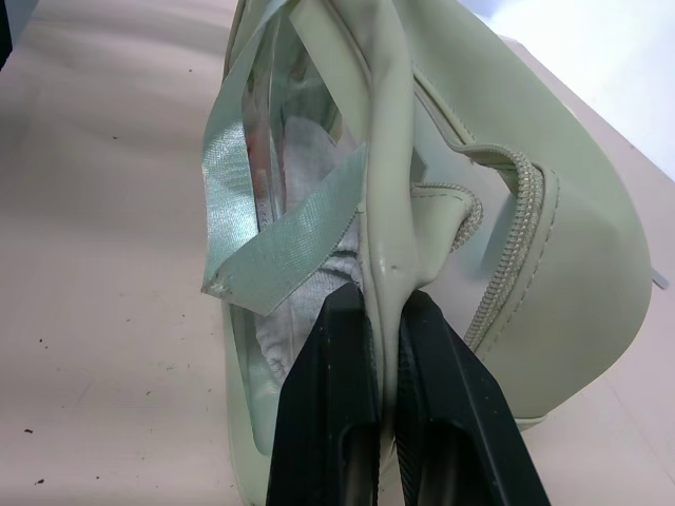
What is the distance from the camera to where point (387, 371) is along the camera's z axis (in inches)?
2.81

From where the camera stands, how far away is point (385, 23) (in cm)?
11.1

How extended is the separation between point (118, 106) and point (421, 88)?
252 mm

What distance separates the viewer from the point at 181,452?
162 millimetres

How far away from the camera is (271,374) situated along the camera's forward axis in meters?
0.17

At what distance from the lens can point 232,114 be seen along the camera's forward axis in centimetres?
18.5

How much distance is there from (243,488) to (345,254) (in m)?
0.11

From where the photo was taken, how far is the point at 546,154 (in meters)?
0.10

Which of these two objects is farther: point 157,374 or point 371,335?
point 157,374

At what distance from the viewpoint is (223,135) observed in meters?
0.19

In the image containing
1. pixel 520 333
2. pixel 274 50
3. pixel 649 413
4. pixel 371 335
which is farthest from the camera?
pixel 649 413

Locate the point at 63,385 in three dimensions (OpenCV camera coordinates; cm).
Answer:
(-10.8, 5.3, 16.6)

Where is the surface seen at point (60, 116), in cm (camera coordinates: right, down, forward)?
(-17.9, -9.0, 27.0)

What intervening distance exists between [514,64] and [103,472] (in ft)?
0.63

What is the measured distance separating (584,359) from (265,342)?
0.11 m

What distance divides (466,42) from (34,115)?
10.69 inches

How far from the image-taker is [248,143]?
18.7cm

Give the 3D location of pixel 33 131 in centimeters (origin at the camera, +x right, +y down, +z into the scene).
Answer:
(-18.5, -7.6, 25.4)

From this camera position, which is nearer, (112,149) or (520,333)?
(520,333)

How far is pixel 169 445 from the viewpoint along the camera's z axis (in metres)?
0.16

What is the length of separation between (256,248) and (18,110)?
0.24 m

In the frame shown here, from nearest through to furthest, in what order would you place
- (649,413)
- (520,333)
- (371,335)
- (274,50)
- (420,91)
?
1. (371,335)
2. (520,333)
3. (420,91)
4. (274,50)
5. (649,413)

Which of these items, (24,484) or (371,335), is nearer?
(371,335)
